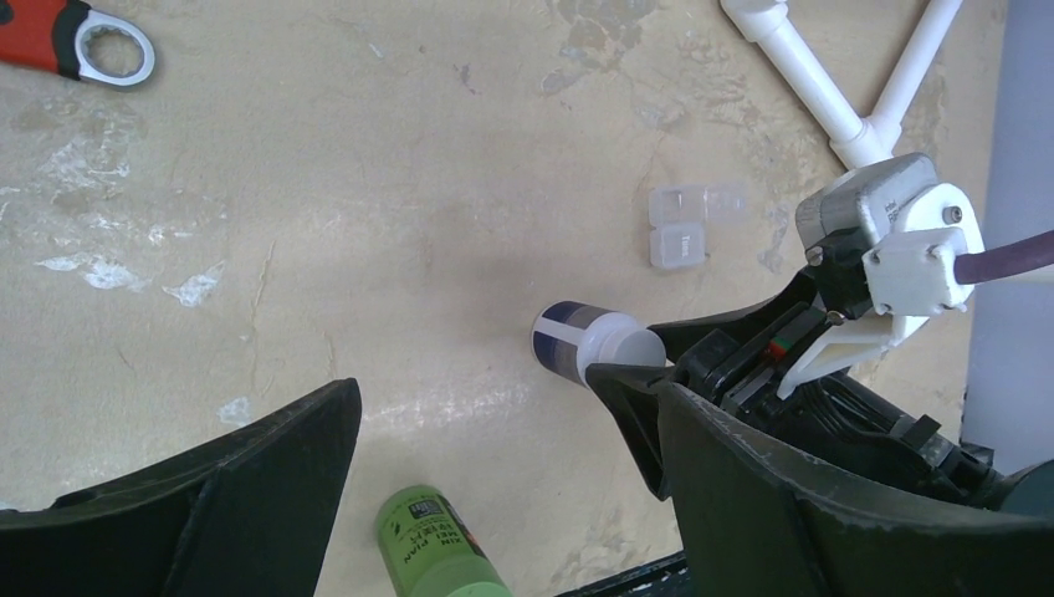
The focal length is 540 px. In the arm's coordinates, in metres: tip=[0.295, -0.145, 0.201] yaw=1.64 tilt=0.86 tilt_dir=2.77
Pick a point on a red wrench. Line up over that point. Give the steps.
Red wrench: pixel (76, 42)
Spot straight below the gripper: (376, 316)
Error right in the image: about -0.131 m
Error up in the image: about 0.128 m
Image right, in the arm's axes = (cos(yaw), sin(yaw)) = (cos(1.64), sin(1.64)) = (-0.069, 0.998)
Image up, in the arm's axes = (-sin(yaw), cos(yaw)) = (-0.998, -0.069)
Move = error right * image right + error up * image up = -0.131 * (-0.069, 0.998) + 0.128 * (-0.998, -0.069) = (-0.119, -0.140) m
Target = tip + move = (0.295, -0.145) + (-0.119, -0.140) = (0.176, -0.285) m
Length of the move = sqrt((-0.119)^2 + (-0.140)^2) = 0.184 m
Lined up already (within 0.02 m)? 0.184 >= 0.02, so no
